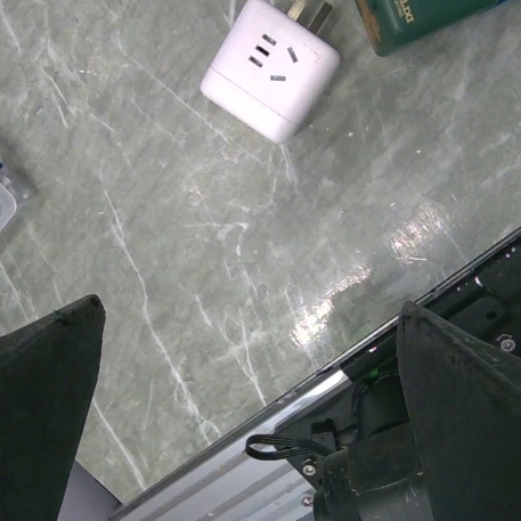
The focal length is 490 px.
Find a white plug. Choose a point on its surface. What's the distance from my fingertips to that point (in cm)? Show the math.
Where the fingertips would meet: at (249, 308), depth ≈ 14.9 cm
White plug: at (273, 67), depth ≈ 25.6 cm
Forward = object depth − fingertip depth = 25.6 − 14.9 = 10.7 cm
Right of the fingertips ≈ 0.8 cm
Down from the fingertips ≈ -11.2 cm
Straight-line distance = √(forward² + right² + down²) = √(10.7² + 0.8² + (-11.2)²) = 15.5 cm
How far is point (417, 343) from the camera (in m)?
0.126
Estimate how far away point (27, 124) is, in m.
0.343
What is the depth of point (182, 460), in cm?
41.4
